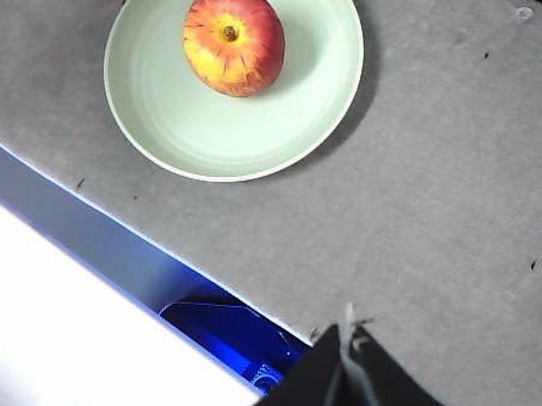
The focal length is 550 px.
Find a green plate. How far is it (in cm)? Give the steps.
Position in the image: (303, 101)
Edges: (104, 62), (363, 62)
Size in the image = 363 - 104 = 259 px
True size ≈ 19.6 cm
Depth = focal length * true size / size in the image = 550 * 19.6 / 259 = 41.6 cm
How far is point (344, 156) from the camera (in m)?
0.418
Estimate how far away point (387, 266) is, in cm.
39.8
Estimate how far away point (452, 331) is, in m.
0.386
